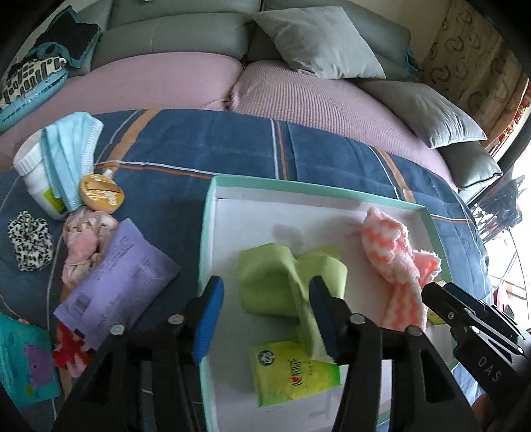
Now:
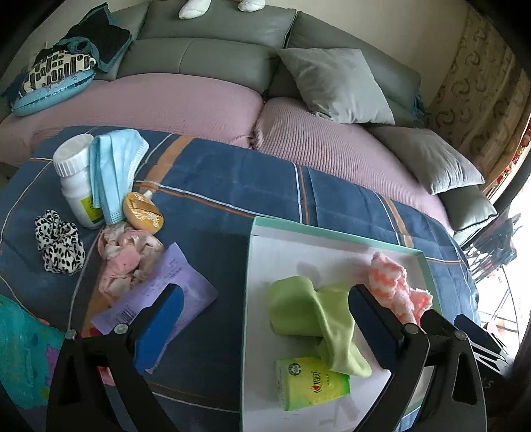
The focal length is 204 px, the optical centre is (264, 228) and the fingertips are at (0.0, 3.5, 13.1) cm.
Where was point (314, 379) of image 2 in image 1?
[292, 369]
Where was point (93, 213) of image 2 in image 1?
[58, 204]
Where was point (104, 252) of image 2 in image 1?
[67, 241]
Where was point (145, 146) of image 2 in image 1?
[99, 126]
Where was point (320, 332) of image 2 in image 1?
[296, 312]
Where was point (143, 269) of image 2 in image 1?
[101, 251]
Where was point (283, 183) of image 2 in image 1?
[257, 140]
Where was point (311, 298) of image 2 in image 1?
[285, 269]
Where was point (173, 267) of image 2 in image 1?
[123, 245]
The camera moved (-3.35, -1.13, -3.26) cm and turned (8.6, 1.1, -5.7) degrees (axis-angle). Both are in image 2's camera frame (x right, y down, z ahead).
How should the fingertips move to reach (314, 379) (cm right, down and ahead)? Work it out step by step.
Match in image 1: (292, 369)
Lens distortion: too large to triangulate
Depth by eye ≈ 12.8 cm
Right of the camera ≈ 4.0 cm
Down from the camera ≈ 12.2 cm
From the fingertips = (right, down, depth) - fingertips = (4.0, 12.2, 12.8) - (0.0, 3.5, 13.1) = (4.0, 8.7, -0.3) cm
Between the fingers? no
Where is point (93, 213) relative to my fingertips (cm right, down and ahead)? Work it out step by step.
Match in image 1: (58, 204)
Lens distortion: too large to triangulate
Depth by eye ≈ 16.1 cm
Right of the camera ≈ -18.3 cm
Down from the camera ≈ -1.6 cm
From the fingertips = (right, down, depth) - fingertips = (-18.3, -1.6, 16.1) - (0.0, 3.5, 13.1) = (-18.3, -5.1, 3.0) cm
Between the fingers? no
